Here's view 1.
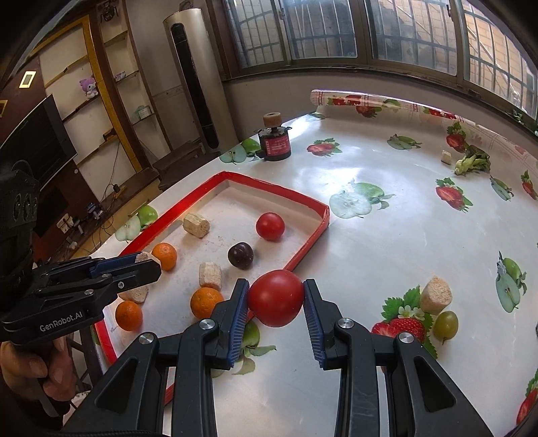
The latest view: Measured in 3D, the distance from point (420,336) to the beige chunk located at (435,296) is 4.1 cm.
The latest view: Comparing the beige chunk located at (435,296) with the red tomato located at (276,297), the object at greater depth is the beige chunk.
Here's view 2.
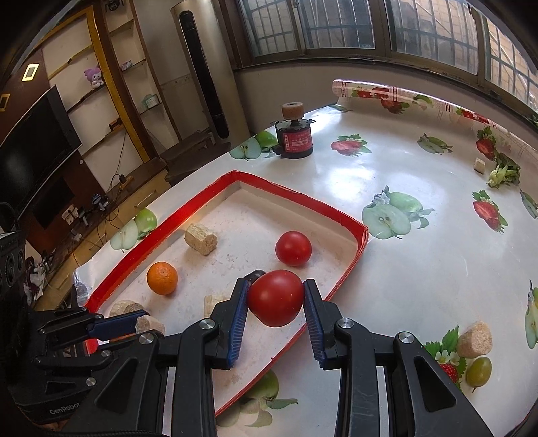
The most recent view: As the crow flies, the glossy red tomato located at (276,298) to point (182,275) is 15.0 cm.
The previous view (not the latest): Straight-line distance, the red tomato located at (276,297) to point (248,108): 203.1 cm.
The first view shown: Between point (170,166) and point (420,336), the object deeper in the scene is point (170,166).
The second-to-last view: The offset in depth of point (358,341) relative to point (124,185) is -144.8 cm.
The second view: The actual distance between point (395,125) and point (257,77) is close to 162.0 cm.
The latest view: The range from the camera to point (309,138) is 31.3 cm.
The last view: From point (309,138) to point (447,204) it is 23.7 cm.
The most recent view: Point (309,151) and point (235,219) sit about 17.7 cm from each other.
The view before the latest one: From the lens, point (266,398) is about 13.1 cm away.
